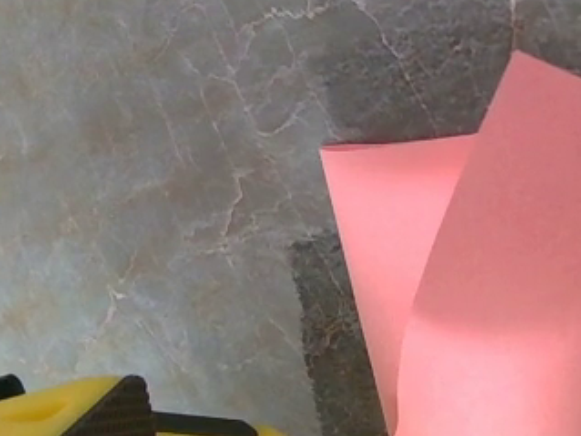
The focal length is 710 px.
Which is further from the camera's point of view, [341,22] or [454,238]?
[341,22]

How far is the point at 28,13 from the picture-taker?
8.96 inches

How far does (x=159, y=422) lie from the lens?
15.4cm

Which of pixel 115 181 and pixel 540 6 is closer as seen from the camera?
pixel 540 6

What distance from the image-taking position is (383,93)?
11.3cm

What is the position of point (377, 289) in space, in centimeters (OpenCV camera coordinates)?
(1.5, 1.2, 12.5)

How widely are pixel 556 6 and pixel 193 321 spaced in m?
0.14

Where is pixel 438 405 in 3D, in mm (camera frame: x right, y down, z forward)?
(19, 24, 94)

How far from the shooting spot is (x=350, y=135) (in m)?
0.12

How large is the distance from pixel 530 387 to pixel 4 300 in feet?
1.10

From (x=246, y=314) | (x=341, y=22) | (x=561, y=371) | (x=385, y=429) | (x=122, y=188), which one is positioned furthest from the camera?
(x=122, y=188)

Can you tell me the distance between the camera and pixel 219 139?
160 mm

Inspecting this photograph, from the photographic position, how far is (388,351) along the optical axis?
0.13 m

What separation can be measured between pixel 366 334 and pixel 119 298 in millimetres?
130

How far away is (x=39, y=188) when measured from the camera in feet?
0.90

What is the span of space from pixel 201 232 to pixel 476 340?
10.6 centimetres

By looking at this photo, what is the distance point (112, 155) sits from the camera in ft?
0.69

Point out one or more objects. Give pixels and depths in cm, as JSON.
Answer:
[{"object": "raised paper", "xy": [578, 314], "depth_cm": 7.9}]
